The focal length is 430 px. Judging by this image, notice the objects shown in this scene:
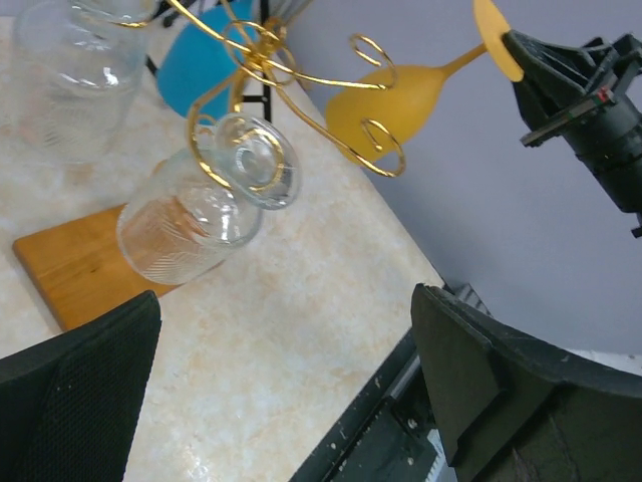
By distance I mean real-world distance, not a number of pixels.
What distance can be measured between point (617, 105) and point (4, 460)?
1.507 feet

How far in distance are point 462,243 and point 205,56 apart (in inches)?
27.88

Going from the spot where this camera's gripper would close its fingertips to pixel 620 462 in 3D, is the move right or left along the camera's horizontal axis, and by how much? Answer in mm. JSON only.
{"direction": "right", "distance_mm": 51}

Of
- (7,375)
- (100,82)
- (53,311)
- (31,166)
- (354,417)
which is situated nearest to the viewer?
(7,375)

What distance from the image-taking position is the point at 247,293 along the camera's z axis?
59.1 centimetres

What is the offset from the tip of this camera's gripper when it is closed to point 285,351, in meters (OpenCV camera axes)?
(-0.039, 0.131, 0.437)

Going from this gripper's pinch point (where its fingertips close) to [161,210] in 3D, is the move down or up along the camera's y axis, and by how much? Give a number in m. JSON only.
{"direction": "up", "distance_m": 0.036}

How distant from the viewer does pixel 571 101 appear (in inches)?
14.58

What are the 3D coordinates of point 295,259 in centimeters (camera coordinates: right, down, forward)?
(-4.1, 2.9, 67.8)

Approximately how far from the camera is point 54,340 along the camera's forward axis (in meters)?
0.092

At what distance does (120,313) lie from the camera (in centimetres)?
11.3

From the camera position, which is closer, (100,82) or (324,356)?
(100,82)

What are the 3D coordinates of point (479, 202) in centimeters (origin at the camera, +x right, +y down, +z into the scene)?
(31.6, -7.7, 89.0)

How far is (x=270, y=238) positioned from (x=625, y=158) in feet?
1.454

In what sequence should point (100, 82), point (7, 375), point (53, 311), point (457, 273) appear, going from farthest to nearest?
1. point (457, 273)
2. point (53, 311)
3. point (100, 82)
4. point (7, 375)

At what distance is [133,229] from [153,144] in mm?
398

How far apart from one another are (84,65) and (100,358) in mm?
193

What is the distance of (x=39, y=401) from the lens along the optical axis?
7.2cm

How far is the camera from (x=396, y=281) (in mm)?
815

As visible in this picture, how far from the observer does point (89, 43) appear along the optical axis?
0.222 meters

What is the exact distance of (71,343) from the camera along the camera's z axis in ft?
0.298

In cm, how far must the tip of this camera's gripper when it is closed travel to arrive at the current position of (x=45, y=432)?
8.6

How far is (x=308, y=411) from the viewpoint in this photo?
56.4 cm

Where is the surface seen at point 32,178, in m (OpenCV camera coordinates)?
(-0.333, -0.072, 0.474)

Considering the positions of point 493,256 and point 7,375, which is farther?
point 493,256

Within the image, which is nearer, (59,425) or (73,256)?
(59,425)

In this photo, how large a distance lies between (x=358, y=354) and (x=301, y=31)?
712 mm
